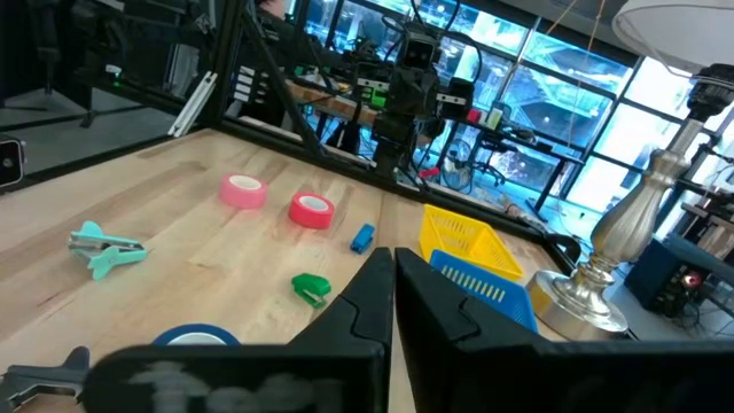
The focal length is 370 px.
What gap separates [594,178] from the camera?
453.7 cm

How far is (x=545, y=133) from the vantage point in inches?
176.94

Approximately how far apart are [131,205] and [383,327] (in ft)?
1.432

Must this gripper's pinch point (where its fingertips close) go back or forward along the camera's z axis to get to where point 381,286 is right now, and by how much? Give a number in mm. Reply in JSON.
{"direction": "back", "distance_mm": 30}

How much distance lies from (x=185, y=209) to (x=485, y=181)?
172.15 inches

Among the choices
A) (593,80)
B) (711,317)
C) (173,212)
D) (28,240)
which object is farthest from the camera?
(593,80)

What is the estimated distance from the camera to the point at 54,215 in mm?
353

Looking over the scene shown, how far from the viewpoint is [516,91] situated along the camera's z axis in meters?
4.487

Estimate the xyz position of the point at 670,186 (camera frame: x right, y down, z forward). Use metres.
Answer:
(0.362, -0.022, 0.438)

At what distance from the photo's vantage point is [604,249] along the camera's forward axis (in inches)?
18.58

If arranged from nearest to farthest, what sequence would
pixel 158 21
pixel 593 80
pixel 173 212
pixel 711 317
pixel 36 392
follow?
1. pixel 36 392
2. pixel 173 212
3. pixel 158 21
4. pixel 711 317
5. pixel 593 80

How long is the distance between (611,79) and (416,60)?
15.629 feet

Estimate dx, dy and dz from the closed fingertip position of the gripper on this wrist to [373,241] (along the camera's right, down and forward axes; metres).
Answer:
(0.002, 0.034, 0.426)

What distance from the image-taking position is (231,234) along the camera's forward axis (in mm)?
427

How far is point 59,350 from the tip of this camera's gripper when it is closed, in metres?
0.256

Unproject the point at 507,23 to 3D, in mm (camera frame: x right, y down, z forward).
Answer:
(1705, -2165, 4427)

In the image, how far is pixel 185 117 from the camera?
666mm

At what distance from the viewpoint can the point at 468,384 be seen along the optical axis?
0.173 ft

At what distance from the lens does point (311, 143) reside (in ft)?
2.487

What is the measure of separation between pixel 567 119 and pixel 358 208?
460.8cm

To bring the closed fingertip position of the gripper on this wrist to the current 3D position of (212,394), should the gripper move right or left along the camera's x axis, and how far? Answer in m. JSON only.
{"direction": "left", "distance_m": 0.025}

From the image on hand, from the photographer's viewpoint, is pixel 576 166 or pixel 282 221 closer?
pixel 282 221

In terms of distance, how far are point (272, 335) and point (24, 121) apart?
296.8cm

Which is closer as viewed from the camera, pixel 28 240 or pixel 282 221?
pixel 28 240

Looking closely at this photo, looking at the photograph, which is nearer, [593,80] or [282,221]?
[282,221]

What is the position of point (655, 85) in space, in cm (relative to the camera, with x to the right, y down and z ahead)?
(328.2, -134.7, 416.8)

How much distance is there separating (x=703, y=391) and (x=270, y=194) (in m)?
0.553
